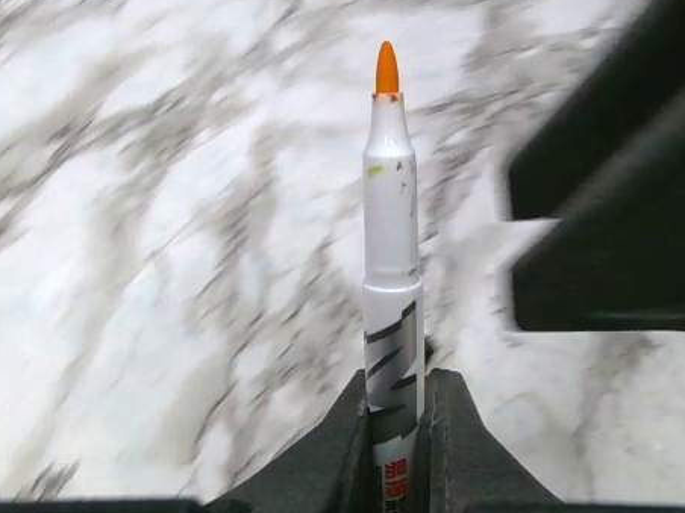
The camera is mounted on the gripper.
How much is the distance from the surface at (622, 404) to the surface at (390, 127)?
=> 0.251 m
Estimate depth: the surface at (622, 404).
=> 0.298 m
Tell me the distance from the viewpoint to the surface at (426, 206).
=> 0.356 m
Figure out whether the surface at (587, 53) or the surface at (390, 127) is nearer the camera.
=> The surface at (390, 127)
Please report how much more distance separates the camera from the surface at (6, 127) than from the surface at (73, 475).
=> 0.094 m
